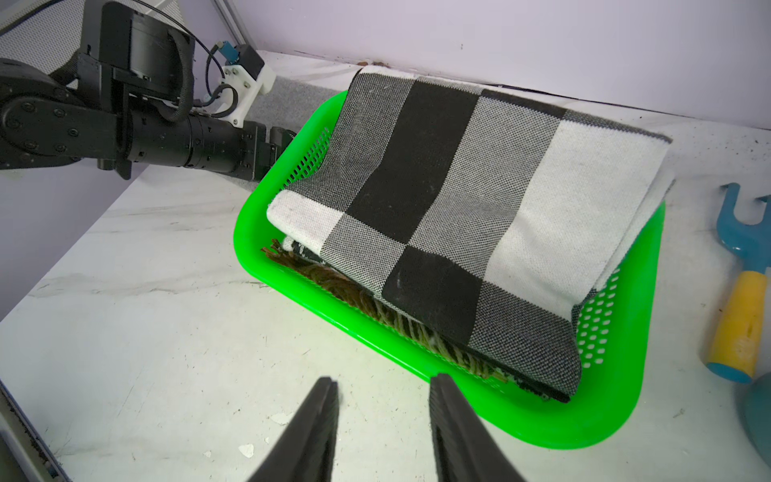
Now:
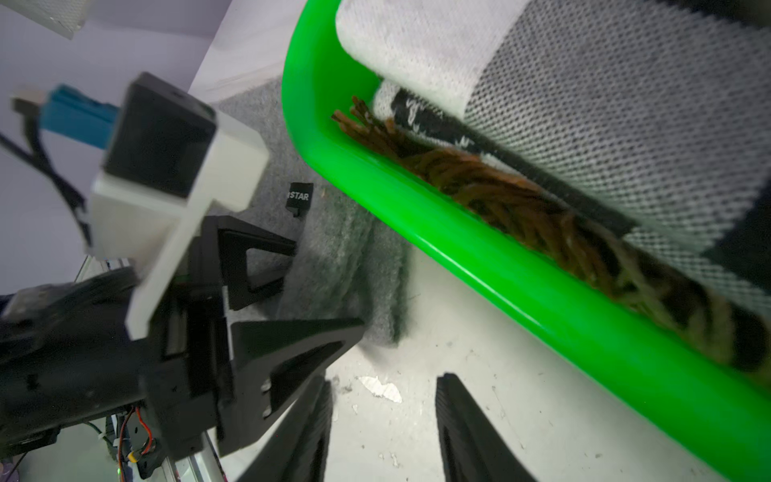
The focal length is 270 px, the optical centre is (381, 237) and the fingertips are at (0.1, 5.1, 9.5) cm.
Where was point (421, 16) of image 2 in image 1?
[303, 217]
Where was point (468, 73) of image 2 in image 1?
[320, 241]
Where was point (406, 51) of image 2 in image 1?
[297, 229]
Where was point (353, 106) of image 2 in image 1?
[272, 244]
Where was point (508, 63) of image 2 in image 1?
[332, 239]
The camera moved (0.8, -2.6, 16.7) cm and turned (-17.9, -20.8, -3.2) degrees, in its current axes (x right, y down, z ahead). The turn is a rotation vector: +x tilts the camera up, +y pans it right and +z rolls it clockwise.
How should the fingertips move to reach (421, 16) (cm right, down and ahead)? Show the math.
Match in image 1: (303, 217)
Lens distortion: small, but non-square pixels can throw off triangulation
Depth ~ 11.6 cm
Right of the camera ~ 1.8 cm
Down from the camera ~ -8.9 cm
Offset = (right, down, depth) - fingertips = (1.8, -8.9, 11.6) - (0.1, 5.1, 9.5) = (1.7, -14.0, 2.1) cm
If I closed now, would that point be between the fingertips? no
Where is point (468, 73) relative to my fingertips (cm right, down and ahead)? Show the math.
Match in image 1: (320, 241)
Lens distortion: small, but non-square pixels can throw off triangulation
Depth ~ 10.3 cm
Right of the camera ~ 3.3 cm
Down from the camera ~ -5.8 cm
Offset = (right, down, depth) - fingertips = (3.3, -5.8, 10.3) - (0.1, 5.1, 9.5) = (3.2, -10.9, 0.8) cm
If I closed now, would that point be between the fingertips? no
